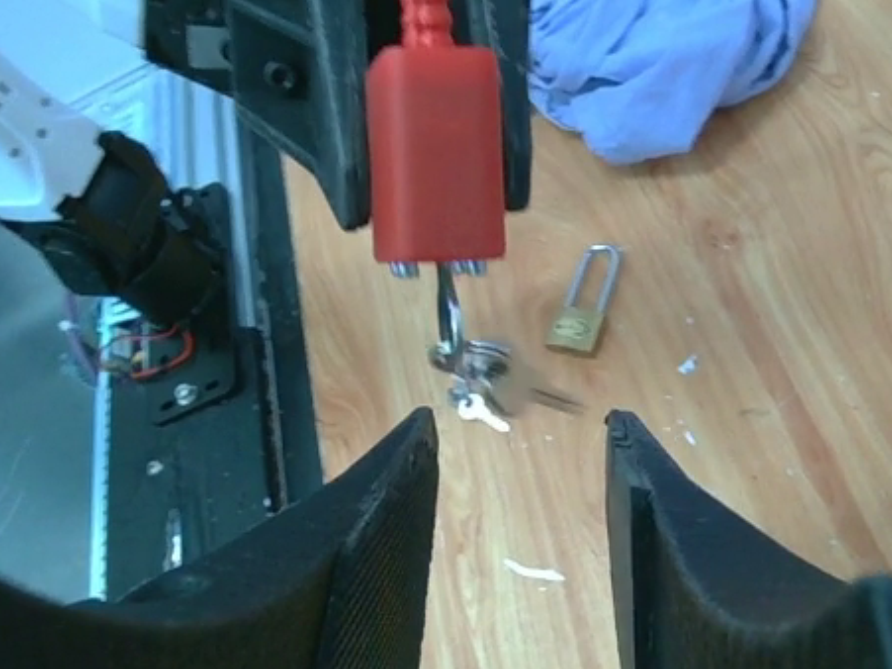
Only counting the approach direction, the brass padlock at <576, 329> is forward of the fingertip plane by 9.2in.
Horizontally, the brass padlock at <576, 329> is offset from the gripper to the right.
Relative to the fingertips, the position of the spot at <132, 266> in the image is higher.
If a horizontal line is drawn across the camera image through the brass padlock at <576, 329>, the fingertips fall below it.
